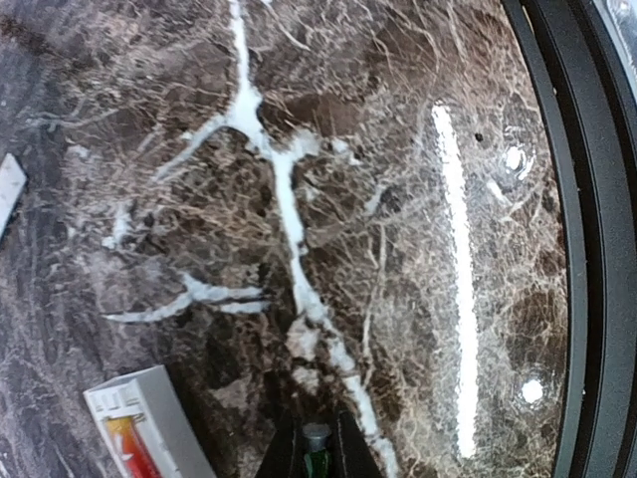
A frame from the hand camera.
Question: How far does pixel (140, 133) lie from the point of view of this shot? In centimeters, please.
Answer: approx. 12.5 centimeters

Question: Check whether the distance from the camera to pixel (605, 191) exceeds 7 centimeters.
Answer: yep

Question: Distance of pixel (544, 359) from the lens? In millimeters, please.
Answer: approx. 98 millimeters

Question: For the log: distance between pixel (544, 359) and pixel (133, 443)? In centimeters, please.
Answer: approx. 15.2 centimeters

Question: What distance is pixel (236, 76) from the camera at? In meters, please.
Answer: approx. 0.120 meters

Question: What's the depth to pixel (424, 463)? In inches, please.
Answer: approx. 4.0 inches

